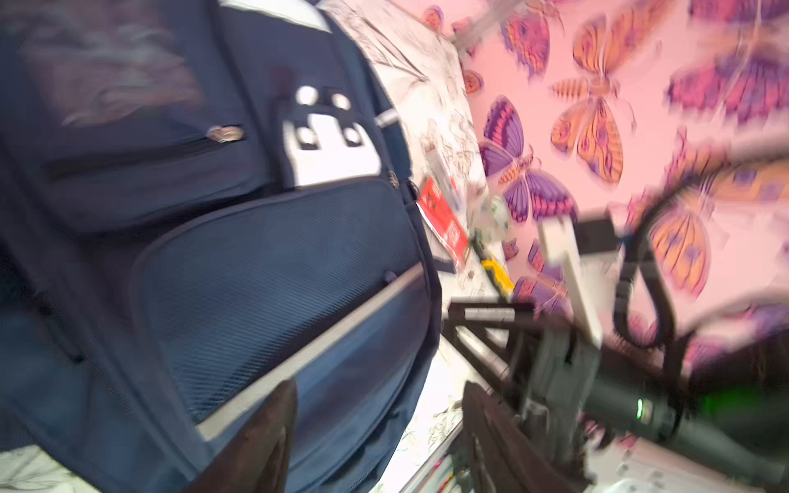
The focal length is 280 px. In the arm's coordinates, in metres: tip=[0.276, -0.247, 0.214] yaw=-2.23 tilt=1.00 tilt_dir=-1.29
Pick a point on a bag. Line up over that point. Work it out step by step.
Bag: pixel (212, 231)
Going straight down, the gripper lands at: (253, 367)
Offset right in the image: about -0.033 m
Offset up in the image: about 0.079 m
Image right, in the arm's axes = (cos(yaw), sin(yaw)) = (cos(-2.23), sin(-2.23)) = (-0.612, -0.790)
Image up, in the arm's axes = (-sin(yaw), cos(yaw)) = (0.790, -0.612)
Move = offset right * image right + offset up * image up = -0.033 * (-0.612, -0.790) + 0.079 * (0.790, -0.612) = (0.083, -0.022) m
New position = tip + move = (0.276, -0.247) + (0.083, -0.022) = (0.359, -0.269) m
Distance to move = sqrt(0.083^2 + (-0.022)^2) = 0.086 m
Already lined up (within 0.02 m)? 0.086 >= 0.02, so no
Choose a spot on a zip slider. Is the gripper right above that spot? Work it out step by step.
Zip slider: pixel (220, 134)
Going straight down, the gripper lands at: (253, 367)
Offset right in the image: about -0.037 m
Offset up in the image: about 0.149 m
Image right, in the arm's axes = (cos(yaw), sin(yaw)) = (cos(-2.23), sin(-2.23)) = (-0.612, -0.790)
Image up, in the arm's axes = (-sin(yaw), cos(yaw)) = (0.790, -0.612)
Move = offset right * image right + offset up * image up = -0.037 * (-0.612, -0.790) + 0.149 * (0.790, -0.612) = (0.140, -0.062) m
New position = tip + move = (0.276, -0.247) + (0.140, -0.062) = (0.416, -0.309) m
Distance to move = sqrt(0.140^2 + (-0.062)^2) = 0.153 m
Lined up (within 0.02 m)? 0.153 >= 0.02, so no
